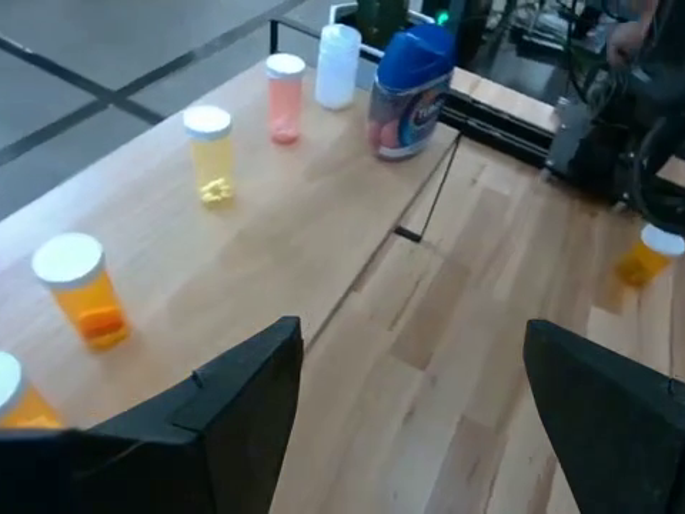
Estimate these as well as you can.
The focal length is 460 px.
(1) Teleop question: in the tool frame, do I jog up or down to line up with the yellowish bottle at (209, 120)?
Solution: Go up.
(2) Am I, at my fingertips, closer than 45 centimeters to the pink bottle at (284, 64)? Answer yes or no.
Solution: yes
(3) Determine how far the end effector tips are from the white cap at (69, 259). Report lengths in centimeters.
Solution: Around 17.0 centimeters, I'd say.
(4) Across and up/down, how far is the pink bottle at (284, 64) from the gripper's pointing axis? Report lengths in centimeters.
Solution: The gripper should go 7.9 centimeters to the left and 7.4 centimeters up.
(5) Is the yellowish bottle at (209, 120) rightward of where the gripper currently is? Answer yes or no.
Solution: no
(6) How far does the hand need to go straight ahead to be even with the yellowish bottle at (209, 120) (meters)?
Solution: Looks like 0.184 meters.
